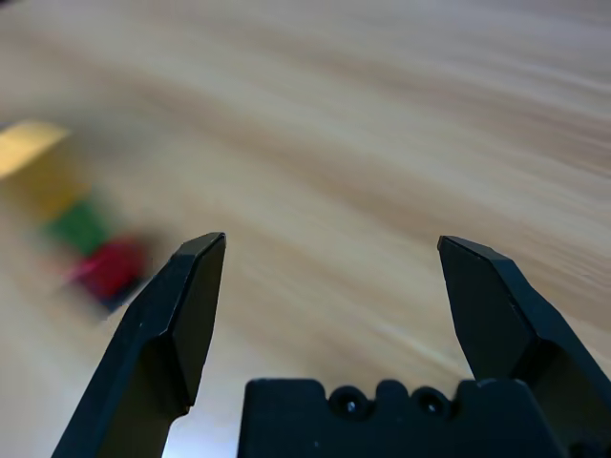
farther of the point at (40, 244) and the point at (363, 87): The point at (363, 87).
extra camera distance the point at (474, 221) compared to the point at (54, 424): 6.9 centimeters.
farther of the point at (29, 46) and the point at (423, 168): The point at (29, 46).
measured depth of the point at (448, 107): 37.5 centimeters.
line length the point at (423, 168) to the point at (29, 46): 63.9 centimeters.
